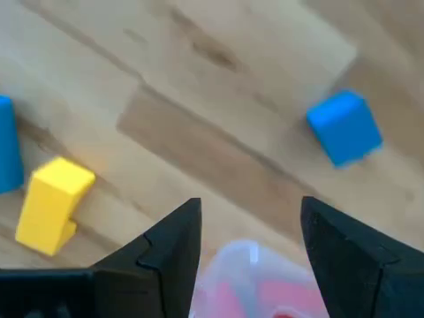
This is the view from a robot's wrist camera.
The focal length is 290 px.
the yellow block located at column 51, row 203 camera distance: 7.7 in
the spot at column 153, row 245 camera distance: 2.7 in
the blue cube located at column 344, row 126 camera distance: 6.1 in
